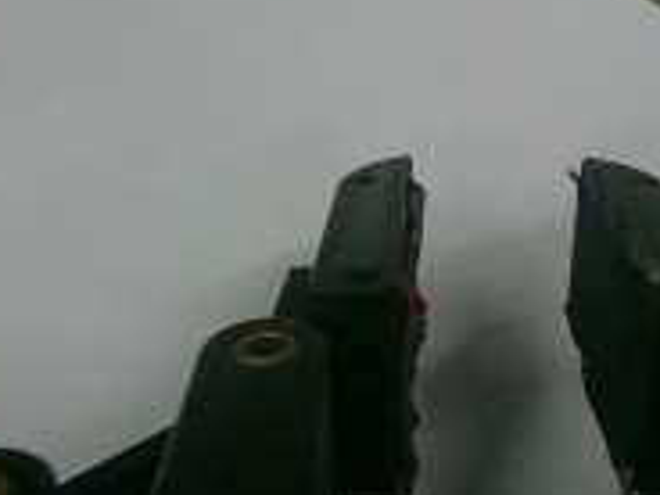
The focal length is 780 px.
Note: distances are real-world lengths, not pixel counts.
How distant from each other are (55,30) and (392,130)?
78 mm

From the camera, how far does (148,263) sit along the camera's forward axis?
137 millimetres

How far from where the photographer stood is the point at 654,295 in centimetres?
6.9

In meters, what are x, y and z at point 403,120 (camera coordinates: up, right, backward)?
(0.024, 0.014, -0.145)

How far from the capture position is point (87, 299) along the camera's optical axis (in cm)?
13.5

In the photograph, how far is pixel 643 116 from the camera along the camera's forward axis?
0.138 m

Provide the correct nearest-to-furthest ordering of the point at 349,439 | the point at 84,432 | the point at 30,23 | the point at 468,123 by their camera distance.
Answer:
the point at 349,439 < the point at 84,432 < the point at 468,123 < the point at 30,23

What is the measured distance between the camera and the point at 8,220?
0.145m

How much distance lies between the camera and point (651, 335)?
69 mm

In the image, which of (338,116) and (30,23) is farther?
(30,23)

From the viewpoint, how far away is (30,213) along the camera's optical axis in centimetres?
14.5

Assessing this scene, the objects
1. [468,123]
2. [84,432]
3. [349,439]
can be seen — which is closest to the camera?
[349,439]

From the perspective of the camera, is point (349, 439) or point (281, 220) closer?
point (349, 439)

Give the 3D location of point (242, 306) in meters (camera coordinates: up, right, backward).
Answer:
(-0.009, -0.014, -0.130)

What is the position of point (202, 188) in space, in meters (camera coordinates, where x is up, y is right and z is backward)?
(0.011, -0.022, -0.144)

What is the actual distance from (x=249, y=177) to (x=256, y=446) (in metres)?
0.090

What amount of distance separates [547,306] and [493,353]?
12mm

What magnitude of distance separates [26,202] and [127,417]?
0.048 metres

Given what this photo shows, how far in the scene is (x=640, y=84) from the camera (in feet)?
0.467

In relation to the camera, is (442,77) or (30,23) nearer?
(442,77)

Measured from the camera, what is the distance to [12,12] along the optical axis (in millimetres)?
175
